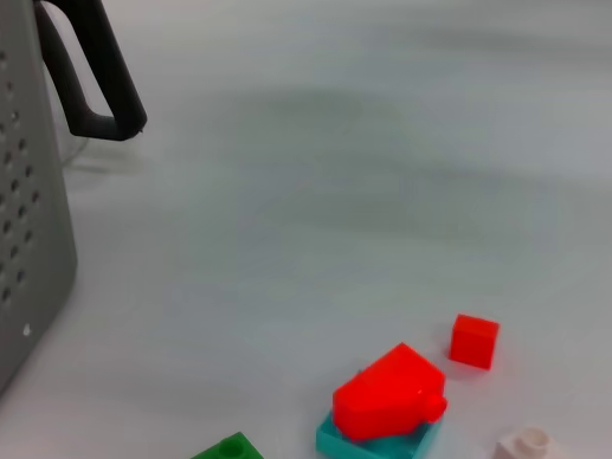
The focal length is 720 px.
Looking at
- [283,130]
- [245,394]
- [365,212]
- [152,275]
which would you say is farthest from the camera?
[283,130]

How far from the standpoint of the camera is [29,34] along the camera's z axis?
0.243m

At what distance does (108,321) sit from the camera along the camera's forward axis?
0.951ft

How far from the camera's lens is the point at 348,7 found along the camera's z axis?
655 mm

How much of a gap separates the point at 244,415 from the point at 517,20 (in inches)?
19.18

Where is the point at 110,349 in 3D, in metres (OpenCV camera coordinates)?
(-0.075, 0.046, 0.276)

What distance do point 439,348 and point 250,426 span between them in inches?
3.15

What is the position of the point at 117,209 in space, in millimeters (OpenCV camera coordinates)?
(-94, -10, 363)

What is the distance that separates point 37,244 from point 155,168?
0.481ft

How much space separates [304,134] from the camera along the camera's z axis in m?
0.436

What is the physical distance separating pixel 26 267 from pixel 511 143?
0.929ft

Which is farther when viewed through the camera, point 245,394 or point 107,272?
point 107,272

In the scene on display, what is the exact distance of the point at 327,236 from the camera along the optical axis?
1.122ft

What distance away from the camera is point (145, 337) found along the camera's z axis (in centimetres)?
28.2

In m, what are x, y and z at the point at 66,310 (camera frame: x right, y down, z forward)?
(-0.098, 0.033, 0.296)

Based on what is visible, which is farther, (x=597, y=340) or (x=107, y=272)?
(x=107, y=272)

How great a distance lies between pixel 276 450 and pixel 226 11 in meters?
0.495

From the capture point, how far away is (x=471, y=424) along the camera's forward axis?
0.244 meters

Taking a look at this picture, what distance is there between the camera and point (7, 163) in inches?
9.35

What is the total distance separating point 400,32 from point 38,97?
401 mm

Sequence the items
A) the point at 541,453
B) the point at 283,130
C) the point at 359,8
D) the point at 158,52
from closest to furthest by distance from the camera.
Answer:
the point at 541,453 → the point at 283,130 → the point at 158,52 → the point at 359,8

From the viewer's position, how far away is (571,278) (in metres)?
0.313

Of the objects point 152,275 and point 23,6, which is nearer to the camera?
point 23,6
